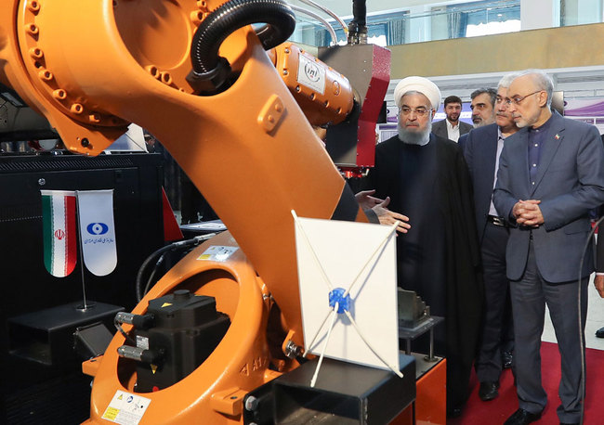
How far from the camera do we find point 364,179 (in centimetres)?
306

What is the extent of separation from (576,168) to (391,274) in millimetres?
1786

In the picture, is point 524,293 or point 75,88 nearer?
point 75,88

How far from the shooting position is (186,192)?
818 cm

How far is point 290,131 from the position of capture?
4.28 feet

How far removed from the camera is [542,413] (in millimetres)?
3008

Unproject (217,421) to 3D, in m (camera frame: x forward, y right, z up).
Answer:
(1.41, -0.20, -0.49)

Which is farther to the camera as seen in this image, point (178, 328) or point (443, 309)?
point (443, 309)

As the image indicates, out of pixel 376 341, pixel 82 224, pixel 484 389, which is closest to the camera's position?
pixel 376 341

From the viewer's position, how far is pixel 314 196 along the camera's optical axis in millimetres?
1399

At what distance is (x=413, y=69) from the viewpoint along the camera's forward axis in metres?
12.4

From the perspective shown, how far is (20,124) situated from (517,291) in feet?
7.22

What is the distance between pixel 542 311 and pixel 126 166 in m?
1.96

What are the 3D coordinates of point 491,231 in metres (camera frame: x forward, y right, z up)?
(3.12, 0.99, -0.10)

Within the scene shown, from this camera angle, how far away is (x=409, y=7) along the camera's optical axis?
533 inches

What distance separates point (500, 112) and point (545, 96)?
0.55 m

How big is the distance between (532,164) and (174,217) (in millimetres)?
1638

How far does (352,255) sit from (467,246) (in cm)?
187

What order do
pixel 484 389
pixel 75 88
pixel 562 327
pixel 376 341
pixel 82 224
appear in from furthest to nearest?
1. pixel 484 389
2. pixel 562 327
3. pixel 82 224
4. pixel 376 341
5. pixel 75 88

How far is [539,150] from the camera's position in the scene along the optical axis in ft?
8.96

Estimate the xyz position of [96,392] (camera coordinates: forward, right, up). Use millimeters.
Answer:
(1521, -525, -461)

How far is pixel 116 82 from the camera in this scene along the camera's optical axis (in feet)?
3.31
